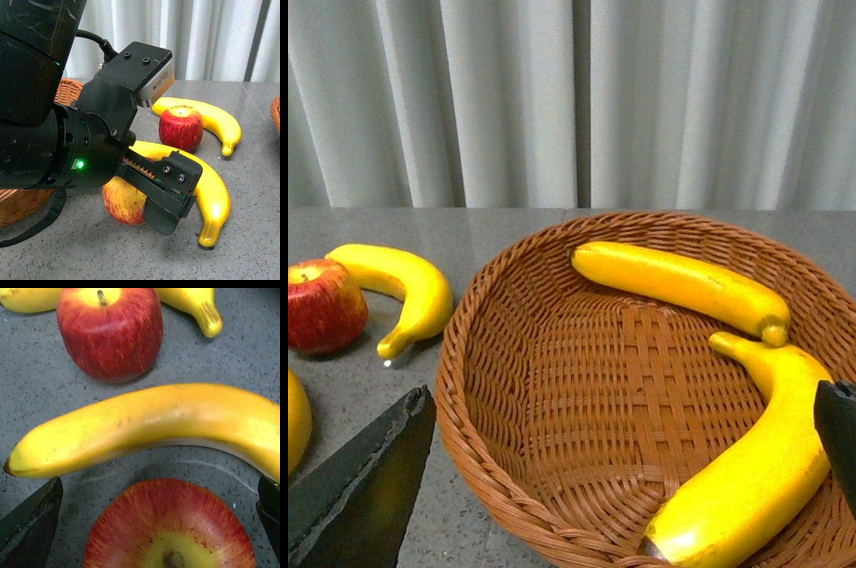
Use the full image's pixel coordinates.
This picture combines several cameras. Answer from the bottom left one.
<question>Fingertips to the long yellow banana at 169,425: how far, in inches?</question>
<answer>1.5</answer>
